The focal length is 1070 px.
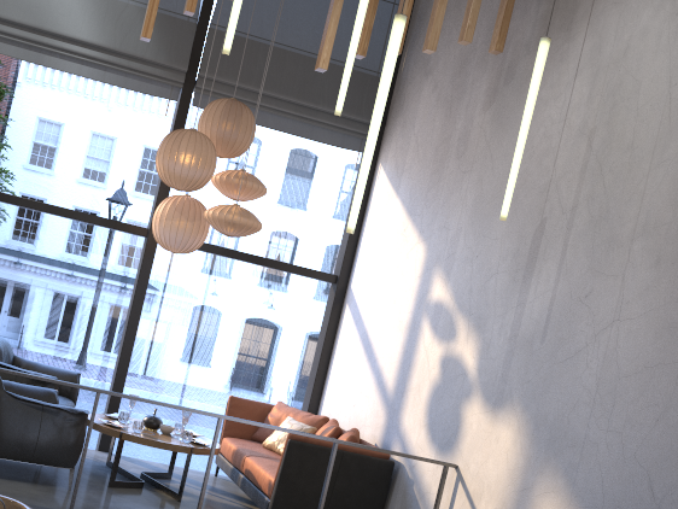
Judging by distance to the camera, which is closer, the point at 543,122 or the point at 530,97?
the point at 530,97

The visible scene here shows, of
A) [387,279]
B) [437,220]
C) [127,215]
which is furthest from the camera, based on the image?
[127,215]

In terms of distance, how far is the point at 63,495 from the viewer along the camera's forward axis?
7.08 m

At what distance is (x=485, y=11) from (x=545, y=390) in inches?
138

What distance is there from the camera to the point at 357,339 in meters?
9.37

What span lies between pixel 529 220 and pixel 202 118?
9.70ft

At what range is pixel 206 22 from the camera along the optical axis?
9616mm

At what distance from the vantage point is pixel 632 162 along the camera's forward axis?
5910 millimetres

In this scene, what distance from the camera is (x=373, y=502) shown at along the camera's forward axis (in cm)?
774

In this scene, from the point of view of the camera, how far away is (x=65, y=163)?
84.9ft

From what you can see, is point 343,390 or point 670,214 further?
point 343,390

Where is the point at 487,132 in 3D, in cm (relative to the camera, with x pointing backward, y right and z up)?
(-783, 105, 87)

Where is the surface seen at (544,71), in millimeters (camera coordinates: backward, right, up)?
(-7211, 1325, 1180)

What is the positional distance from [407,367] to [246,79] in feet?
10.4

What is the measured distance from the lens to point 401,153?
950 cm

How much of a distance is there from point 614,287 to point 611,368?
17.5 inches

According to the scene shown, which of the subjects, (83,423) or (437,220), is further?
(437,220)

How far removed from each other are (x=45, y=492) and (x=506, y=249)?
11.4 ft

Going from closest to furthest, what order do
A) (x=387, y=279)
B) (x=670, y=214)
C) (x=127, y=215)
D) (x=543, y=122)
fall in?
(x=670, y=214) → (x=543, y=122) → (x=387, y=279) → (x=127, y=215)

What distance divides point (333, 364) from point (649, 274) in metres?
4.71

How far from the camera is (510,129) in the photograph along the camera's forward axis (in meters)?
7.47

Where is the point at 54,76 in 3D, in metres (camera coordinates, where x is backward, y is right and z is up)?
(-25.73, -6.88, 4.32)

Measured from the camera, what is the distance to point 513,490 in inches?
243
